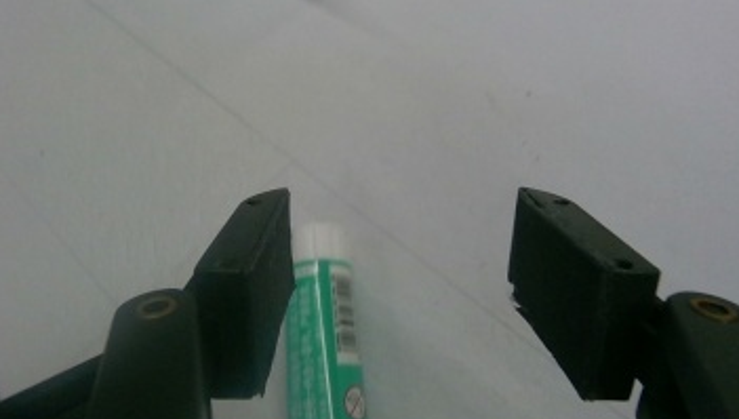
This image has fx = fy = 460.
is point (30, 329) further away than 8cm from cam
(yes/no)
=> yes
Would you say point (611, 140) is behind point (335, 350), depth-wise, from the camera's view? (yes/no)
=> yes
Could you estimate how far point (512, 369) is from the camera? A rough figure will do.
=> ~17cm
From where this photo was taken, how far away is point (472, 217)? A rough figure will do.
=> ~19cm
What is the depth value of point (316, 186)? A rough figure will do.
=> ~20cm
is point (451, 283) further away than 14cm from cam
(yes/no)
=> yes
